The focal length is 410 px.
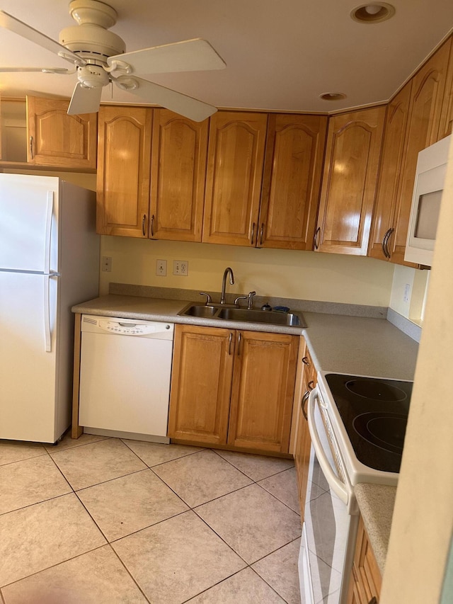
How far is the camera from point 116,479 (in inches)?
91.3

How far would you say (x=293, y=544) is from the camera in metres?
1.93

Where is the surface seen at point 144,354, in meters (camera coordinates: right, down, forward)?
(-0.53, 0.33, 2.61)

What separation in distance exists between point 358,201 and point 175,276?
1387mm

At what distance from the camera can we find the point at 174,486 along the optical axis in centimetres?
230

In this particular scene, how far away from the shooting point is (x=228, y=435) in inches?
104

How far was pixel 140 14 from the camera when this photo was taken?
1555 mm

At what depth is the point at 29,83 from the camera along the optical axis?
2420mm

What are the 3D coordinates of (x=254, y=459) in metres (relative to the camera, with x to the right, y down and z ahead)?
(0.18, 1.02, 2.65)

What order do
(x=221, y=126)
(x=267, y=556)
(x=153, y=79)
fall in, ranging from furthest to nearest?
(x=221, y=126), (x=153, y=79), (x=267, y=556)

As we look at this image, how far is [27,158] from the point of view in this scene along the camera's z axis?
2.86 m

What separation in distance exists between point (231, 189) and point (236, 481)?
5.92 feet

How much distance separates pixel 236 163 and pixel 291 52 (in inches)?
35.5

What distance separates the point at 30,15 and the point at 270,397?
2.24 m

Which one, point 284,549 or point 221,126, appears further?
point 221,126

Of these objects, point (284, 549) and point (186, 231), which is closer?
point (284, 549)

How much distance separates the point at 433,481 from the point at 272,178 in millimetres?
2434

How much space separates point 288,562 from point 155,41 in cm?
238

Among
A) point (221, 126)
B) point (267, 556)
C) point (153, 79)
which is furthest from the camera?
point (221, 126)

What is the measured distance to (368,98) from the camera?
2279 mm

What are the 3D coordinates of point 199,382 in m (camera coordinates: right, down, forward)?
(-0.17, 0.51, 2.61)

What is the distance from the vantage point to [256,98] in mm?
2400

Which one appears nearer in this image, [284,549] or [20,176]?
[284,549]
